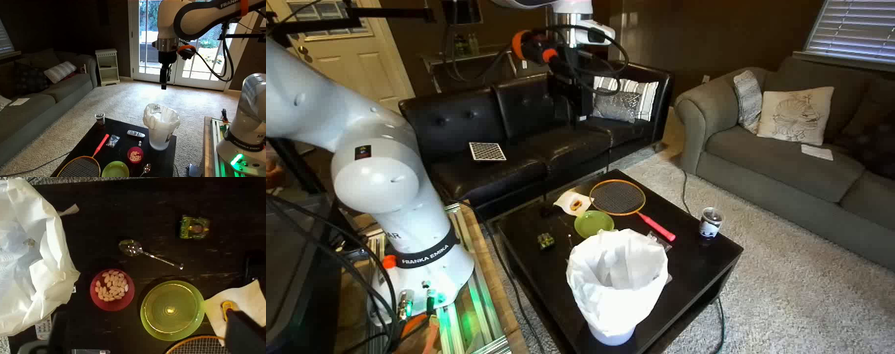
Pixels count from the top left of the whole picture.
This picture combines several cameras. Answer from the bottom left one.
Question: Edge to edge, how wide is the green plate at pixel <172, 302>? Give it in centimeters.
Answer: 18.7 cm

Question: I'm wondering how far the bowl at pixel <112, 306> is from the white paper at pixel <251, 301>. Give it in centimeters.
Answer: 40.2 cm

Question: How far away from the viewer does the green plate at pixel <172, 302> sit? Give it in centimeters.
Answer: 84.9 cm

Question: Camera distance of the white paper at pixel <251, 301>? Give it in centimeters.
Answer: 84.7 cm

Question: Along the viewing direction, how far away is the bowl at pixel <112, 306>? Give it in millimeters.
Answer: 850 mm

